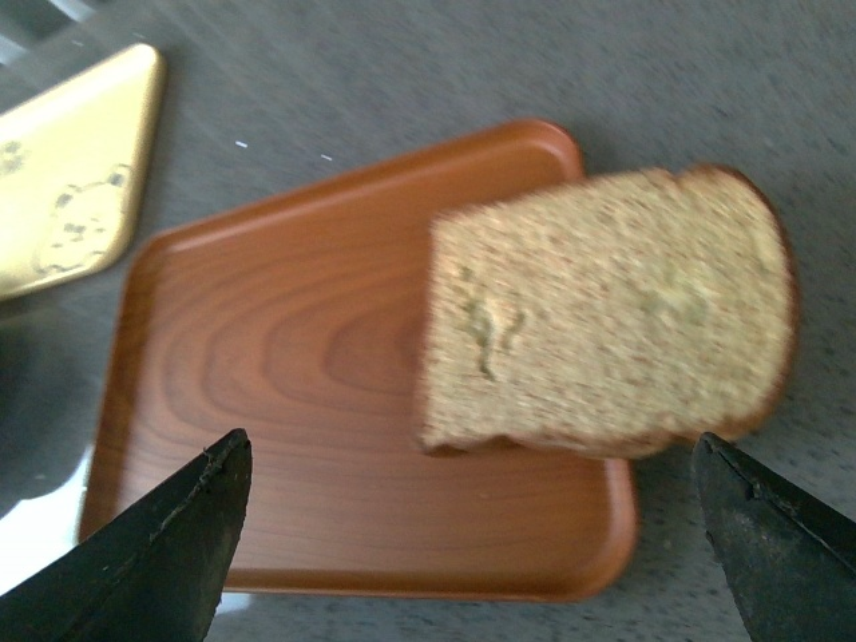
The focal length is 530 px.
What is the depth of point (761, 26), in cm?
25.5
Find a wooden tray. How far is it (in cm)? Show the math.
Pixel: (272, 320)
Endpoints: (305, 189), (370, 593)
Size in pixels = sqrt((370 - 305)^2 + (593 - 189)^2) = 409 px
Actual size ≈ 23.0 cm
Depth = focal length * actual size / size in pixels = 530 * 23.0 / 409 = 29.8 cm
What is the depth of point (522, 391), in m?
0.222
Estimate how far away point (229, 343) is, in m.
0.322
